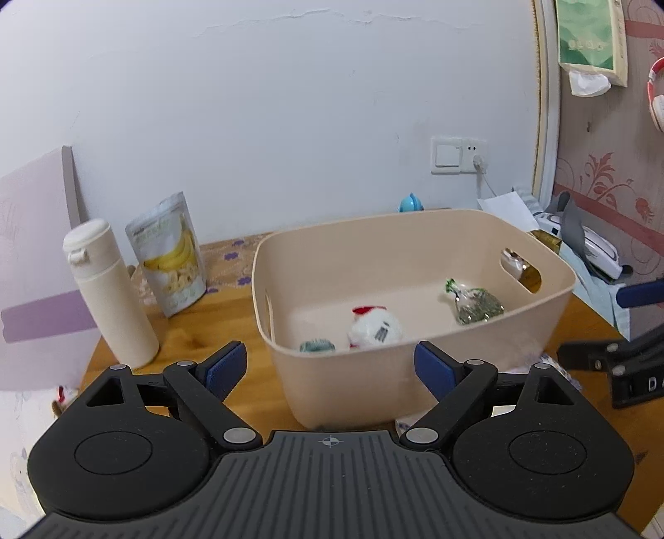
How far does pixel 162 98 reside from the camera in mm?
453

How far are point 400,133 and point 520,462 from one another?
67.1 cm

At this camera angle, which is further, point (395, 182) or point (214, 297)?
point (395, 182)

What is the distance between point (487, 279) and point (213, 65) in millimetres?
585

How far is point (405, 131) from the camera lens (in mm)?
614

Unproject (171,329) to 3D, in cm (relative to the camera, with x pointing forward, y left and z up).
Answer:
(38.5, 22.2, -8.0)

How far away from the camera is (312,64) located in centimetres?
49.9

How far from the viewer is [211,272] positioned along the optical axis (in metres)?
0.513

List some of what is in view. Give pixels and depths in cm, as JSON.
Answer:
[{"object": "banana-chip pouch", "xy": [170, 253], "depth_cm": 39.6}, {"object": "cream bottle", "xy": [110, 299], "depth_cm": 26.8}, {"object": "beige plastic basket", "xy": [415, 218], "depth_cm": 37.0}, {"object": "red cap", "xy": [376, 330], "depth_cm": 28.7}]

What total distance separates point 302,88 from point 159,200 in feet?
1.175

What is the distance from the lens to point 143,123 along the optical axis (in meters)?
0.465

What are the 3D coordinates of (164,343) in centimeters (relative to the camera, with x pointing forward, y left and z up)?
(35.8, 21.8, -9.5)

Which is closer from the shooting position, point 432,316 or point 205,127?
point 432,316

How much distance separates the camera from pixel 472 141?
2.159 ft

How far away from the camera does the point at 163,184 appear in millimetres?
536

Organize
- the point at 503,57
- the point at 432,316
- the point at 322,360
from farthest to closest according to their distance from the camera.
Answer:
1. the point at 503,57
2. the point at 432,316
3. the point at 322,360

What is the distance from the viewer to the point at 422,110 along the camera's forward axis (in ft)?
1.956

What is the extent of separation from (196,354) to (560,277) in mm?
418
